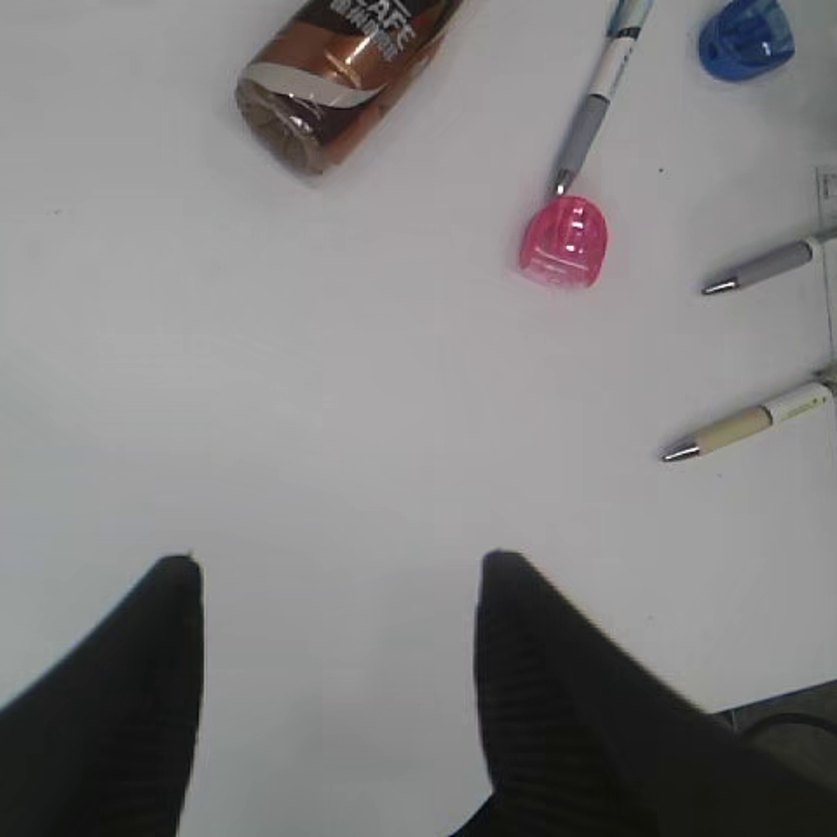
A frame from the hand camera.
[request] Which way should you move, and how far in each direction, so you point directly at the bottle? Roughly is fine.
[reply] Lining up the fingers on the bottle means moving them 0 cm right and 7 cm up.
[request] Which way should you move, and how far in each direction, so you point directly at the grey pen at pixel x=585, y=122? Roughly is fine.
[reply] Lining up the fingers on the grey pen at pixel x=585, y=122 means moving them 12 cm right and 4 cm up.
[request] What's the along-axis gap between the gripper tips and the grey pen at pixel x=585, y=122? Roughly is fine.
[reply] Measured along the approach axis, the fingertips are short of the grey pen at pixel x=585, y=122 by 33 cm.
